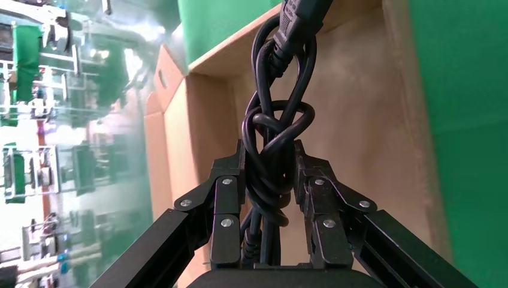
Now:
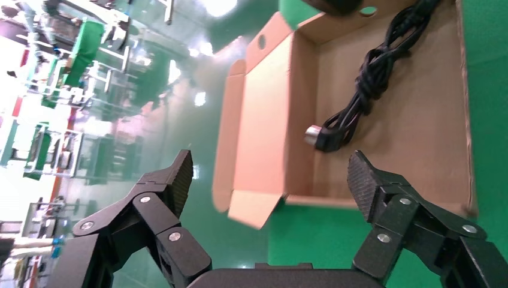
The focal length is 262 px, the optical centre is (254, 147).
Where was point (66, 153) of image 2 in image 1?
[45, 170]
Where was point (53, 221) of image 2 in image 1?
[52, 239]
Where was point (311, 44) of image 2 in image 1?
[219, 82]
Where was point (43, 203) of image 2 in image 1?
[36, 224]
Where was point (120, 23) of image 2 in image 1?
[57, 20]
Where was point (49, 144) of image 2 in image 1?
[23, 164]
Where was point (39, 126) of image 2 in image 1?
[6, 149]
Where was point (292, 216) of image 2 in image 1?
out of view
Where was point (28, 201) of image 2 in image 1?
[20, 227]
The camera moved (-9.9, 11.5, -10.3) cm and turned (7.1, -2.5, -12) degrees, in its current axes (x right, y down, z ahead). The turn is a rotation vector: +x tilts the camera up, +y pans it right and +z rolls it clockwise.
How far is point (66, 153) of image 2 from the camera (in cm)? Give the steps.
In image 1: (45, 170)
Lens distortion: small
Corrected for the turn = (45, 170) rotated by (-7.1, 2.5, 12) degrees = (58, 160)
Shift in x = 58 − 66 = -8 px, too small to triangulate
Depth ≈ 581.4 cm
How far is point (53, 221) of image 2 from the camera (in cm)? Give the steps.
In image 1: (52, 239)
Lens distortion: small
Corrected for the turn = (52, 239) rotated by (-7.1, 2.5, 12) degrees = (44, 229)
Shift in x = 44 − 53 = -9 px, too small to triangulate
Depth ≈ 563.8 cm
